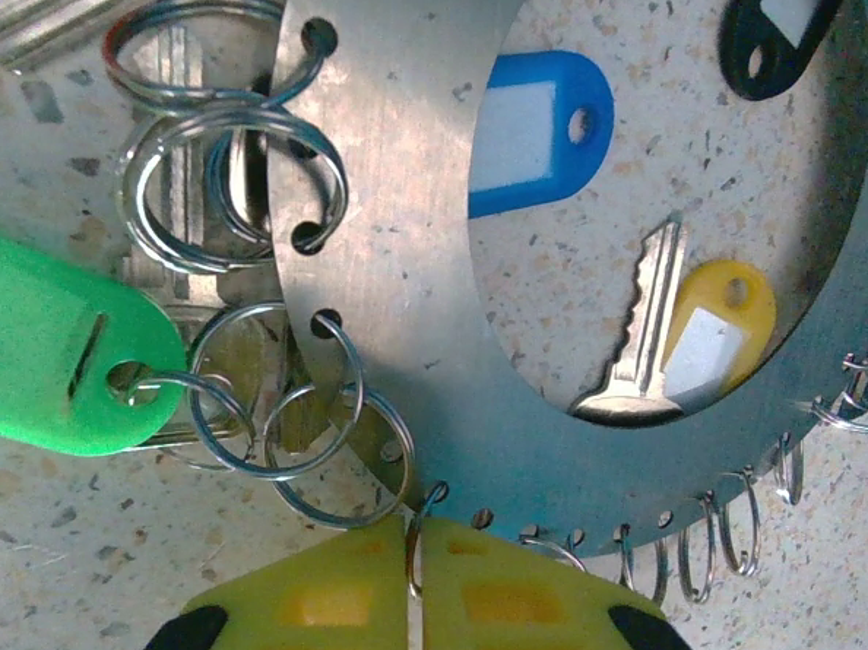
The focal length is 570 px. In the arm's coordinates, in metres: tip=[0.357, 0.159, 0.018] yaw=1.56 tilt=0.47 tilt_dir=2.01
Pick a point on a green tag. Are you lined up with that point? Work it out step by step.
Green tag: pixel (38, 342)
Going straight down, the gripper lands at: (396, 522)
Gap right in the picture ≈ -0.046 m
Gap up in the picture ≈ 0.041 m
Picture right, in the arm's axes = (cos(yaw), sin(yaw)) = (cos(1.56), sin(1.56)) = (0.011, 1.000)
Picture up, in the arm's axes = (-sin(yaw), cos(yaw)) = (-1.000, 0.011)
Move = gap right × picture right + gap up × picture up = -0.046 × (0.011, 1.000) + 0.041 × (-1.000, 0.011) = (-0.042, -0.046) m
New position = tip + move = (0.357, 0.159) + (-0.042, -0.046) = (0.315, 0.113) m
Length of the move = √((-0.042)² + (-0.046)²) = 0.062 m
Lined up (within 0.02 m)? 0.062 ≥ 0.02, so no
